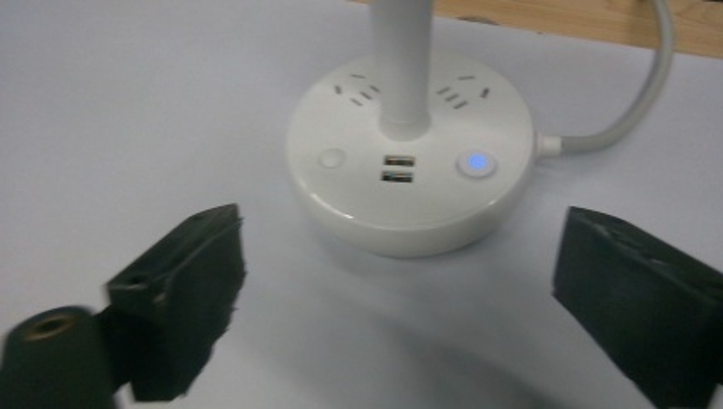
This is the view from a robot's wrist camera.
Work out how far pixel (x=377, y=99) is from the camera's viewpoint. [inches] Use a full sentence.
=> The distance from the camera to pixel (x=377, y=99) is 7.3 inches.
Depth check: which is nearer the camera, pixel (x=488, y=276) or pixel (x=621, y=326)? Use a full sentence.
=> Between pixel (x=488, y=276) and pixel (x=621, y=326), the lens is nearest to pixel (x=621, y=326).
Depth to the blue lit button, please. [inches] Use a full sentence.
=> The distance between the lens and the blue lit button is 6.2 inches.
